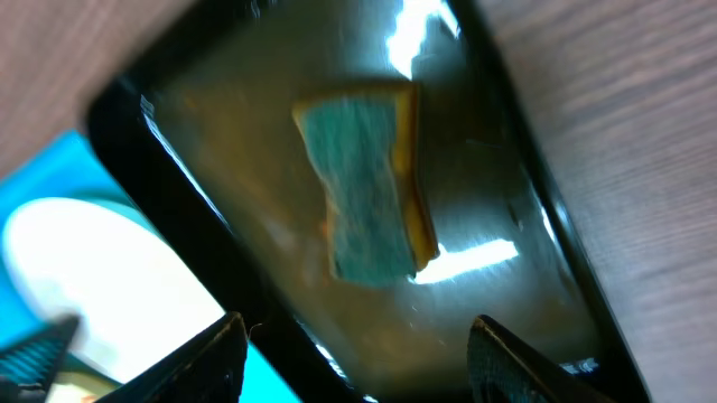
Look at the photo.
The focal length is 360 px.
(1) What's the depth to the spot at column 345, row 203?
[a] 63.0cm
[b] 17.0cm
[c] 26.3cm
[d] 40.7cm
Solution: b
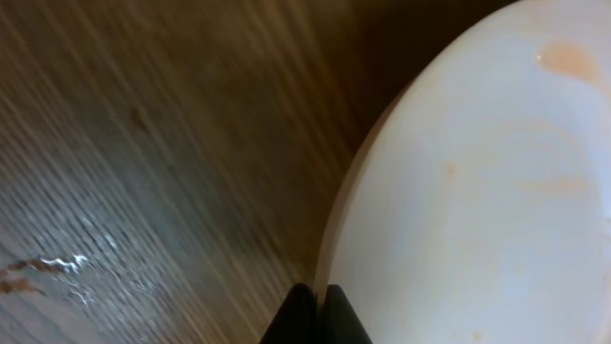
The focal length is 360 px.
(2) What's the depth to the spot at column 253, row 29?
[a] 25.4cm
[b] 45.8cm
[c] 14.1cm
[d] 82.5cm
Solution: c
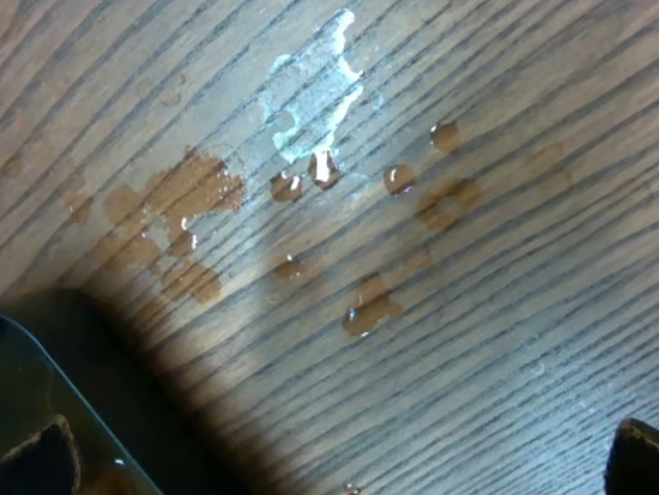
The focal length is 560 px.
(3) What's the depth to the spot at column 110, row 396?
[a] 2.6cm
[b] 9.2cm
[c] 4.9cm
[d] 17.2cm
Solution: d
